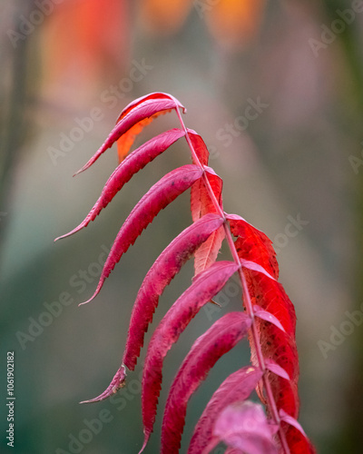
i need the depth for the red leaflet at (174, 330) 0.256 meters
